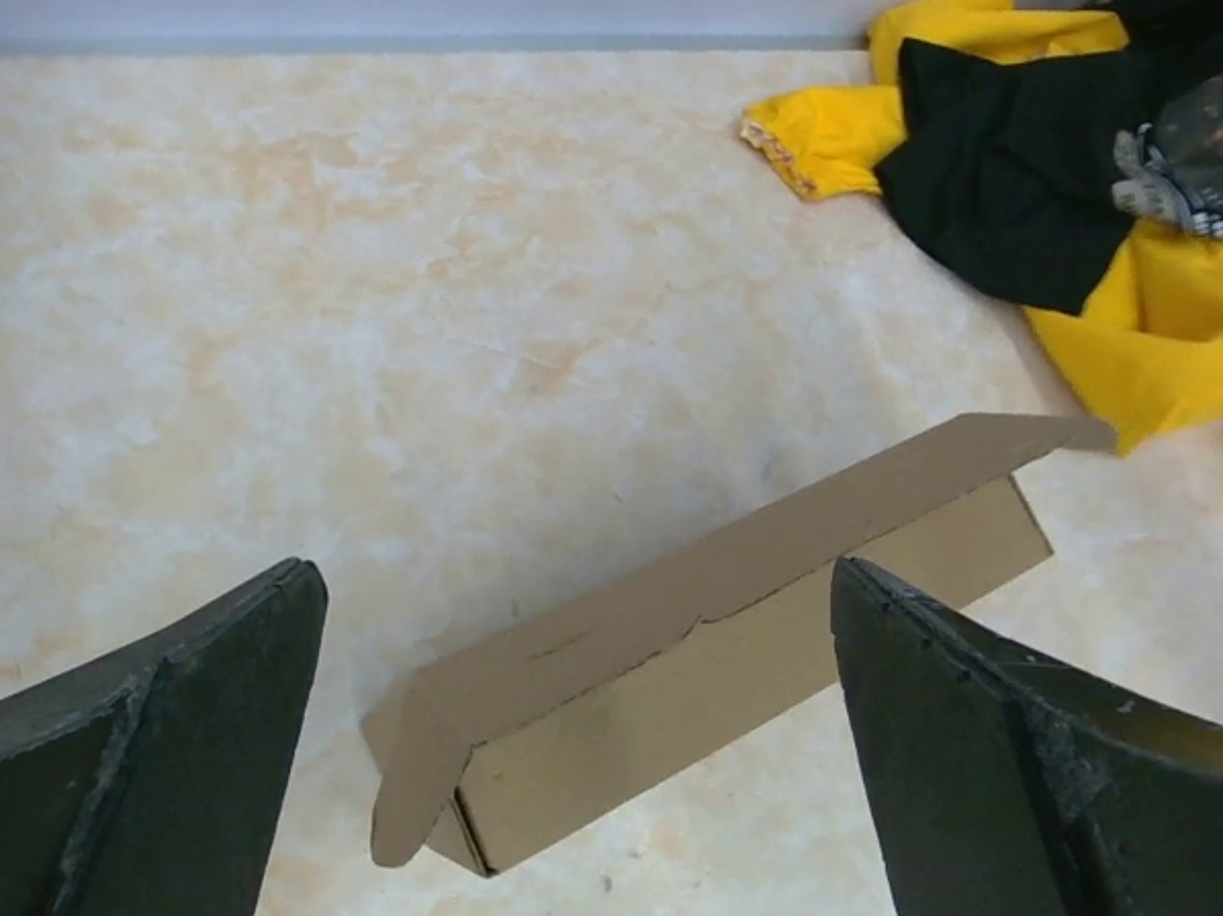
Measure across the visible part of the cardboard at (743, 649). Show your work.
True size: about 7.2 cm
Opposite edges: (691, 544), (776, 714)
Size in pixels = sqrt((776 - 691)^2 + (714 - 544)^2) = 190 px
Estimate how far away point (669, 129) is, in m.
0.641
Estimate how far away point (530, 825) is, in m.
0.271
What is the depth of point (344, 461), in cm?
48.5
